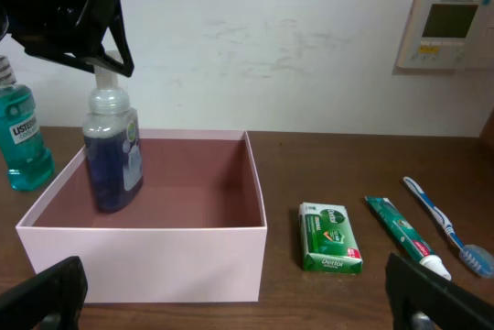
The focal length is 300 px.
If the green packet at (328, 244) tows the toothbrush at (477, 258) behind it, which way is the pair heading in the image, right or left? left
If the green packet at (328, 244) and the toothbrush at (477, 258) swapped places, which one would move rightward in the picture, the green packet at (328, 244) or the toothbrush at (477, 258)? the green packet
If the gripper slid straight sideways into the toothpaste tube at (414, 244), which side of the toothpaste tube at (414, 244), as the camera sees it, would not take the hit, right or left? right
